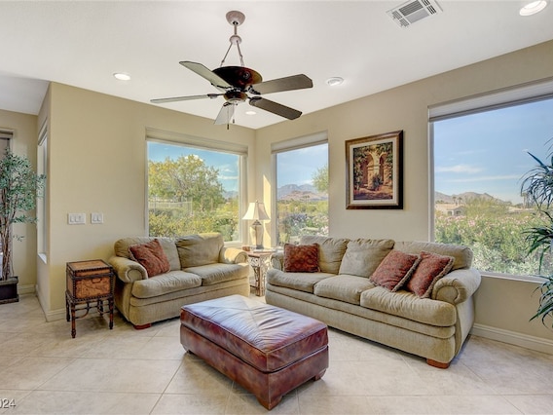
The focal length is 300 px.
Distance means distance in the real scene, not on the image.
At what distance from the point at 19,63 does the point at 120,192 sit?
163cm

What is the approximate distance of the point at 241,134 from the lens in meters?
5.32

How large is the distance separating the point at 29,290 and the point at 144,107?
3249 mm

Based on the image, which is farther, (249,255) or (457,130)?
(249,255)

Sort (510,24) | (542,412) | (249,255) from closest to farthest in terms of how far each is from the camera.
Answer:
1. (542,412)
2. (510,24)
3. (249,255)

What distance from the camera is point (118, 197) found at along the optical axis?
3.90m

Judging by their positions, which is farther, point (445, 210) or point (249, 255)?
point (249, 255)

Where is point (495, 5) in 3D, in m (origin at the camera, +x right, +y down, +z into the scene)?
(1.57, -1.46, 2.21)

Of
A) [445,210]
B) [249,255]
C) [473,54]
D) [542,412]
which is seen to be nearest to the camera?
[542,412]

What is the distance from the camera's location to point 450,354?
7.95 feet

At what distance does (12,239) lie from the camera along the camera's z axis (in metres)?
4.32

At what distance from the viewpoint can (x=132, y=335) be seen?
10.1 ft

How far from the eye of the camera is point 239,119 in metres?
4.88

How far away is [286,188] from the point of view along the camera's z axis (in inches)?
202

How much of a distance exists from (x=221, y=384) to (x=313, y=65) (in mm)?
2974

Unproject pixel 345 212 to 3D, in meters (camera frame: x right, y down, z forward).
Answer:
(0.95, 0.07, 4.22)

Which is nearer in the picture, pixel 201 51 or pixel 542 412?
pixel 542 412

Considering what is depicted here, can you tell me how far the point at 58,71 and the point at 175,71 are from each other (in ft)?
3.98

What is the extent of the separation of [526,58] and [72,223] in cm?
500

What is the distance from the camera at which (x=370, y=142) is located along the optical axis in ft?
12.9

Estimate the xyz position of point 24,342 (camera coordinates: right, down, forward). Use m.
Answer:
(-2.40, 1.29, 2.85)

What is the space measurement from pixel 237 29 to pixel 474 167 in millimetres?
2721

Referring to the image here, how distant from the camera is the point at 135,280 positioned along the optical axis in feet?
10.7
